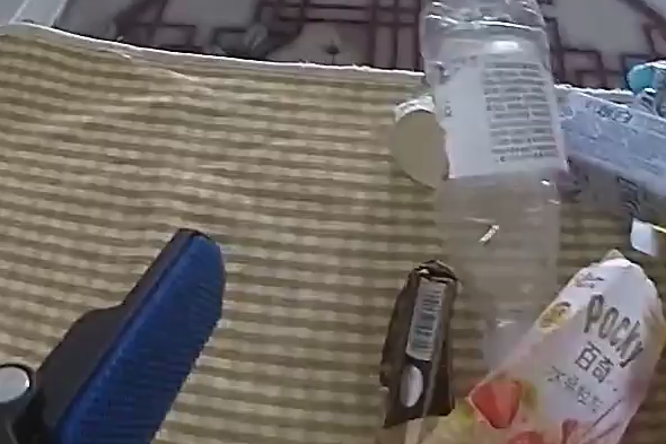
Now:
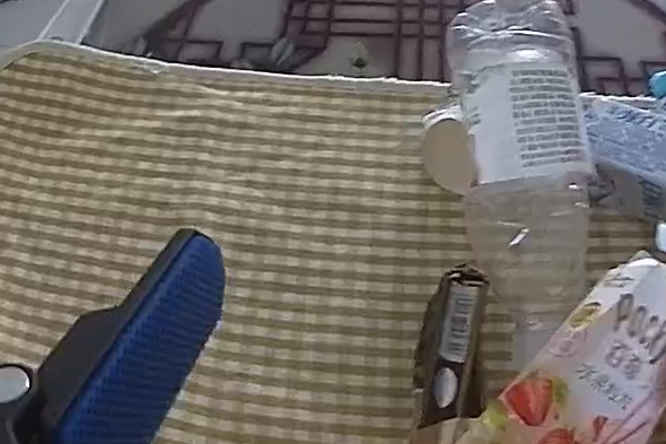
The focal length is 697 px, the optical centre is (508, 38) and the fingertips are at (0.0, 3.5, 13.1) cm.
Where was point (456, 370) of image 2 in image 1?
[423, 369]
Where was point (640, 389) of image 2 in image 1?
[611, 391]
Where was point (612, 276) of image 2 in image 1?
[583, 275]
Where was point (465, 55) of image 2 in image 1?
[439, 45]
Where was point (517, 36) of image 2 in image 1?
[492, 27]
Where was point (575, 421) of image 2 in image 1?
[544, 424]
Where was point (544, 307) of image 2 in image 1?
[515, 305]
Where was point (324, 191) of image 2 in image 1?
[294, 181]
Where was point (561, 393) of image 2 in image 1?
[530, 395]
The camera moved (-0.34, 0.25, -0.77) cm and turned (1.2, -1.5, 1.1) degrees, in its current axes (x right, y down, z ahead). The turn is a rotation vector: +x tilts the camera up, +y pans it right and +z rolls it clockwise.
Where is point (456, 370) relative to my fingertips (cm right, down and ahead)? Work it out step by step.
In image 1: (423, 369)
Lens distortion: noticeable, but triangulation still works here
Without the rotation = (423, 369) rotated by (-1.2, 1.5, -1.1) degrees = (447, 388)
Shift in y = 388 - 370 = 18 px
Pixels from centre = 388 - 38 = 350 px
Depth = (focal length * move down - pixels from centre * move ahead) / shift = (697 * 0.25 - 350 * (-0.77)) / 18 = (174.25 - (-269.5)) / 18 = 443.75 / 18 = 24.7 cm
Right of the camera ~ -2.0 cm
Down from the camera ~ 12.9 cm
From the fingertips = (right, down, depth) - fingertips = (-2.0, 12.9, 24.7) - (0.0, 3.5, 13.1) = (-2.0, 9.4, 11.6) cm
Is that point where the fingertips would close? no
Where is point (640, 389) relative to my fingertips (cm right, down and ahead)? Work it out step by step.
In image 1: (611, 391)
Lens distortion: too large to triangulate
Depth by eye ~ 25.5 cm
Right of the camera ~ 5.4 cm
Down from the camera ~ 14.3 cm
From the fingertips = (right, down, depth) - fingertips = (5.4, 14.3, 25.5) - (0.0, 3.5, 13.1) = (5.4, 10.8, 12.4) cm
Is that point where the fingertips would close? no
